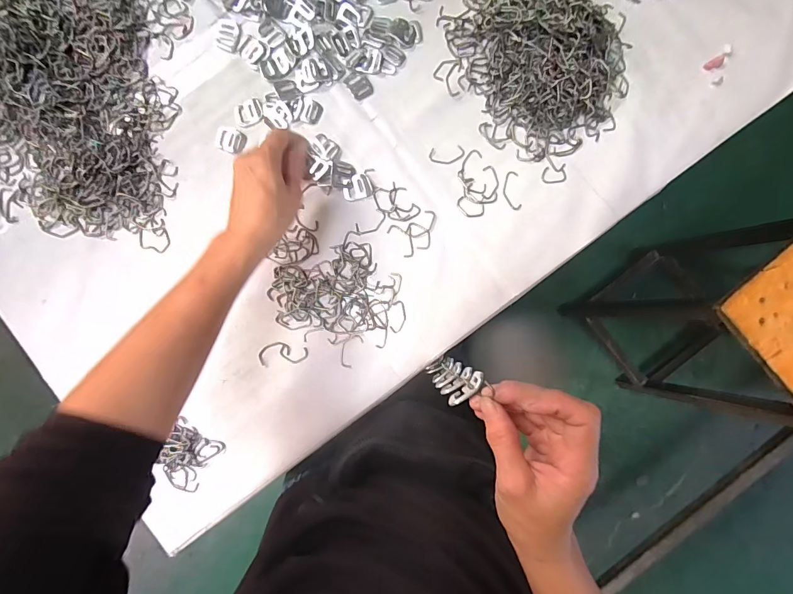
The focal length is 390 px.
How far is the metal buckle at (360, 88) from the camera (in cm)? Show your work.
Edge pixels: (351, 73), (368, 97)
True size ~ 3.4 cm
Size in pixels = sqrt((368 - 351)**2 + (97 - 73)**2) = 29 px
Depth = focal length * true size / size in pixels = 390 * 3.4 / 29 = 45.7 cm
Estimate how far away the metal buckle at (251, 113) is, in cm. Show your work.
Edge pixels: (249, 99), (249, 127)
True size ~ 3.3 cm
Size in pixels = 127 - 99 = 28 px
Depth = focal length * true size / size in pixels = 390 * 3.3 / 28 = 46.0 cm
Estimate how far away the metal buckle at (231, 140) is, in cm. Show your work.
Edge pixels: (215, 140), (247, 140)
True size ~ 3.7 cm
Size in pixels = 247 - 215 = 32 px
Depth = focal length * true size / size in pixels = 390 * 3.7 / 32 = 45.1 cm
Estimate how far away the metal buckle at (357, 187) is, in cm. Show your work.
Edge pixels: (342, 189), (372, 189)
True size ~ 3.5 cm
Size in pixels = 372 - 342 = 30 px
Depth = focal length * true size / size in pixels = 390 * 3.5 / 30 = 45.5 cm
